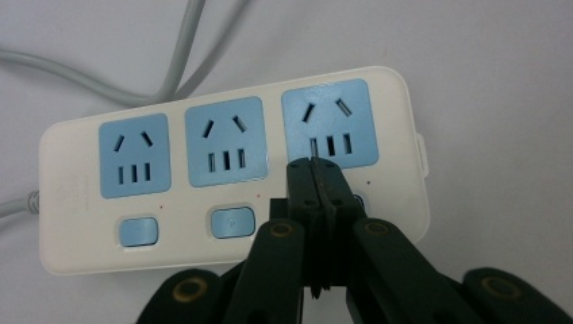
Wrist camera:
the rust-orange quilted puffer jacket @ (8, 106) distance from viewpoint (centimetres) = Rust-orange quilted puffer jacket not visible.
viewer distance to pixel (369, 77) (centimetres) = 11.3
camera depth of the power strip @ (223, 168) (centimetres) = 11.9
